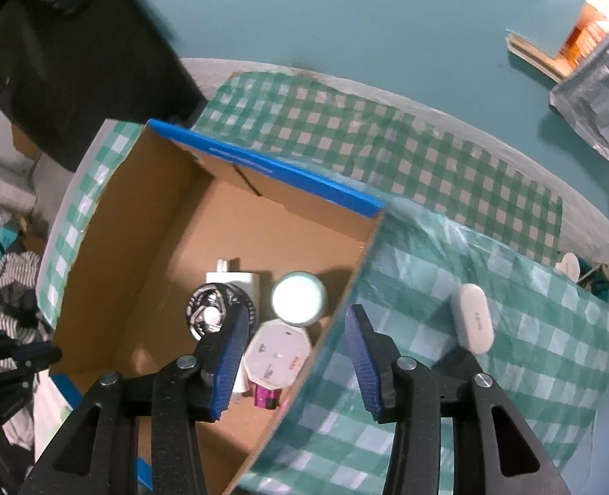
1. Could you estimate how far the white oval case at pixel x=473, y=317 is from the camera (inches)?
8.5
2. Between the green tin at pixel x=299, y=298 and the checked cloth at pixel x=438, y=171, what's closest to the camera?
green tin
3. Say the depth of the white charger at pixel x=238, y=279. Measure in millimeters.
248
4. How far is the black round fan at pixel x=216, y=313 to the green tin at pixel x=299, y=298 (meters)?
0.074
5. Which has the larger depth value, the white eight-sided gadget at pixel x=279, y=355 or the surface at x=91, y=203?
surface at x=91, y=203
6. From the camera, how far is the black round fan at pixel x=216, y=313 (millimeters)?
216
